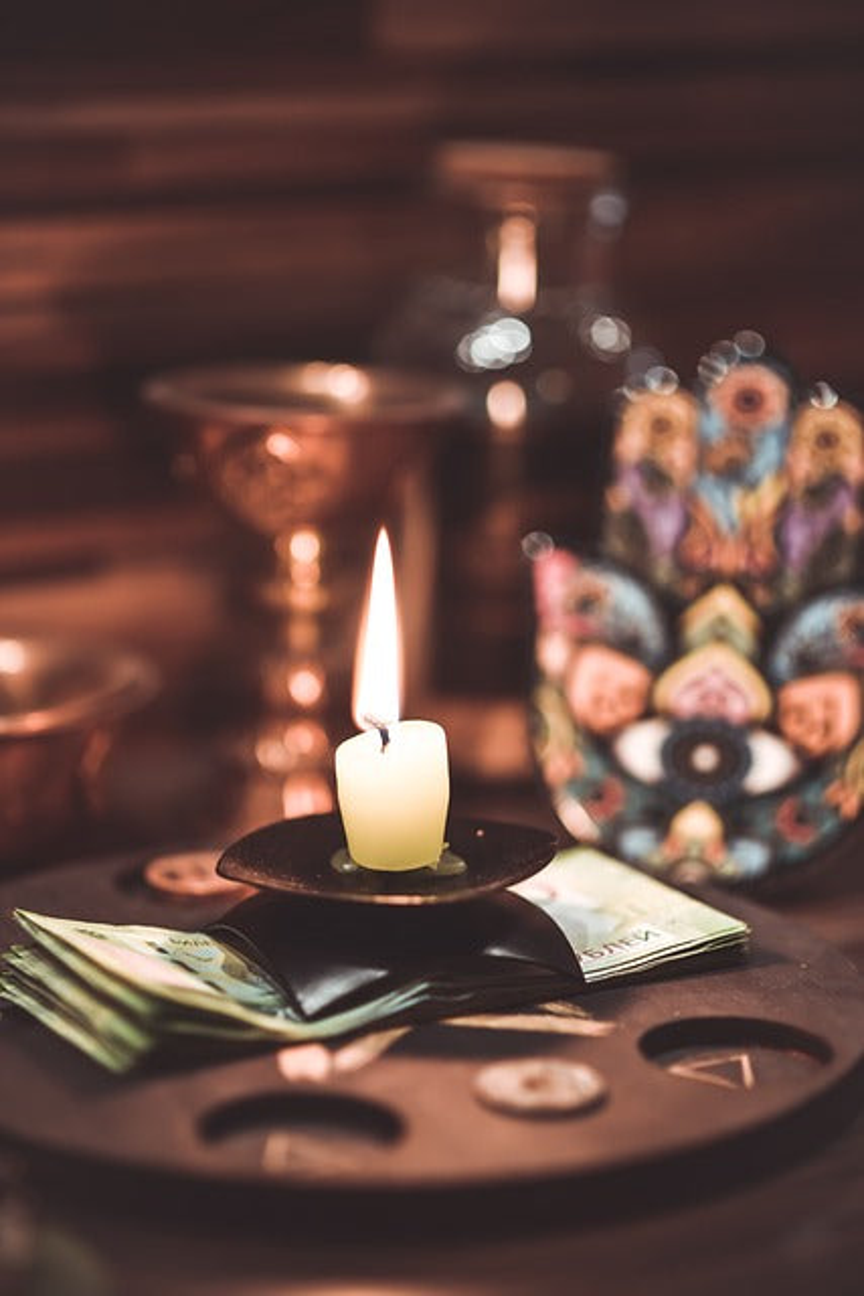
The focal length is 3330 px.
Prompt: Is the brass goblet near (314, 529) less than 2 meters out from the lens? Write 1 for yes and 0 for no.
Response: 1

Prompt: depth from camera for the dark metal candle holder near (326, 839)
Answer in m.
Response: Somewhere near 0.673 meters.

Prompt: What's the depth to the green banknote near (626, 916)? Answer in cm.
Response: About 69.8 centimeters.

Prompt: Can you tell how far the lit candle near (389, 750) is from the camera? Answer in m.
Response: 0.653 meters.

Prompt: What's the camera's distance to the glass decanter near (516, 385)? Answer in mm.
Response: 904 millimeters.

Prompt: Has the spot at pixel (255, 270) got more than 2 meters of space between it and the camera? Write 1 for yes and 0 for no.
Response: 0

